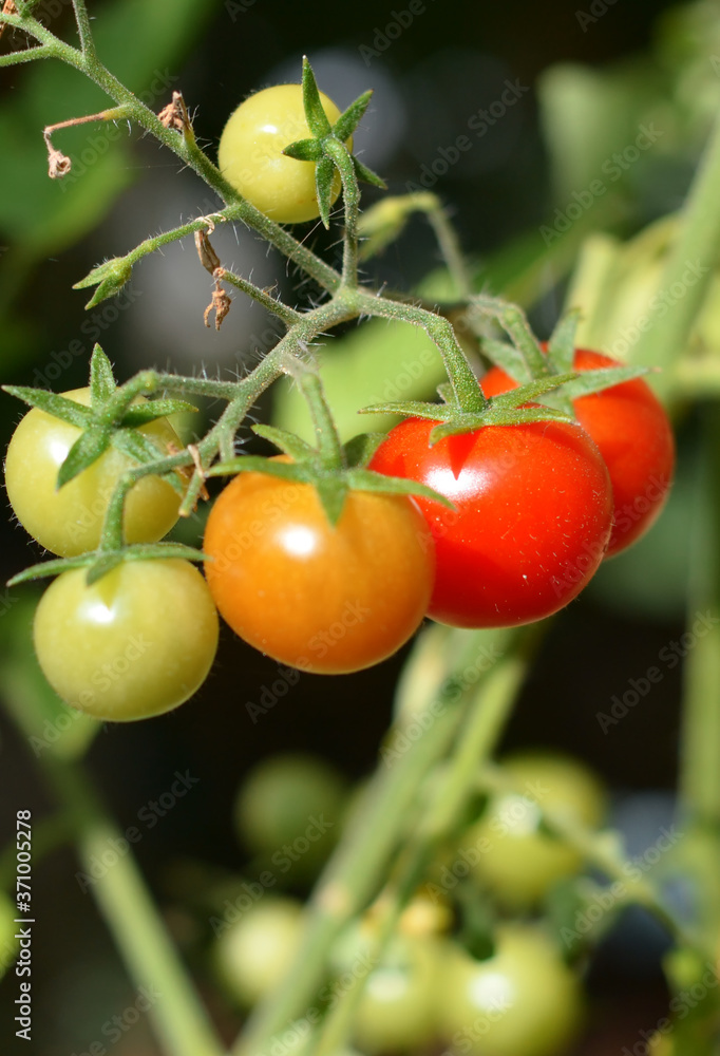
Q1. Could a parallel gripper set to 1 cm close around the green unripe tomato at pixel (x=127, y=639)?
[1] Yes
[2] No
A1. [2] No

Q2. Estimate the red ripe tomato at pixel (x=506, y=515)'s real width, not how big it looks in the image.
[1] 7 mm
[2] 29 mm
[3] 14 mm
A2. [2] 29 mm

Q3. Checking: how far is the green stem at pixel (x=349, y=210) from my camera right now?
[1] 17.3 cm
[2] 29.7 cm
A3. [1] 17.3 cm

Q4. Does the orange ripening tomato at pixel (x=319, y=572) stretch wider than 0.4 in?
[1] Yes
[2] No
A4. [1] Yes

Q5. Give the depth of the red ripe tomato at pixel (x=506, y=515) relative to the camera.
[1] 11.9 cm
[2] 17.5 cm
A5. [2] 17.5 cm

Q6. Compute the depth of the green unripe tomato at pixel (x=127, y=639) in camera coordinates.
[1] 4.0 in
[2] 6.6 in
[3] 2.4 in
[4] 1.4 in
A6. [2] 6.6 in

